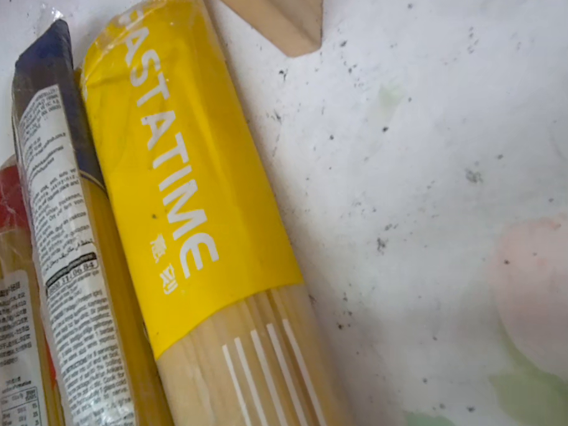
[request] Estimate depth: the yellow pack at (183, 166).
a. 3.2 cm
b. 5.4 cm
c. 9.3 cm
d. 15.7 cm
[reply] d
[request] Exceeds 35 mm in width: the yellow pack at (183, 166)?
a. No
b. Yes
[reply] b
